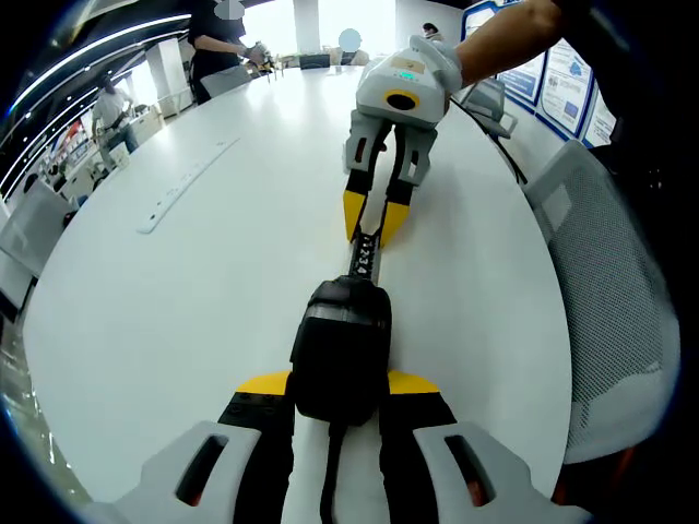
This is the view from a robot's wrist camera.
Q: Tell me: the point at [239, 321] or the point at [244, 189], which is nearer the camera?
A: The point at [239, 321].
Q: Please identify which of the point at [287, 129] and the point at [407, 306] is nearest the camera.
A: The point at [407, 306].
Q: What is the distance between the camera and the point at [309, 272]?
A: Approx. 0.222m.
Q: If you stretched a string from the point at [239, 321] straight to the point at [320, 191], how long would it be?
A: Approx. 0.192m.
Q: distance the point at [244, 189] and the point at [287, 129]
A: Approx. 0.230m.
